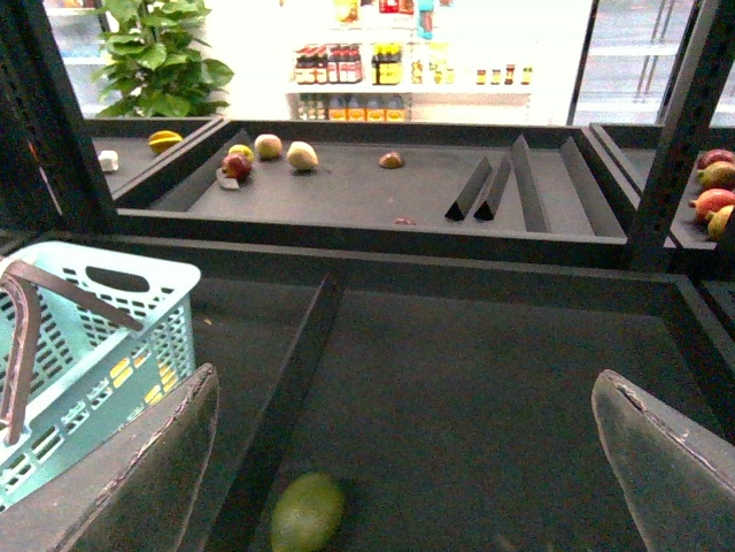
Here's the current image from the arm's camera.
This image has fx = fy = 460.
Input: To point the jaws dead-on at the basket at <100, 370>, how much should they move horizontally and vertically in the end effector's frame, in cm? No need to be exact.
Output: 26cm to the left, 22cm down.
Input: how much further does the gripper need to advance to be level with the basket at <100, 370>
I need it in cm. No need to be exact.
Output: 25cm.
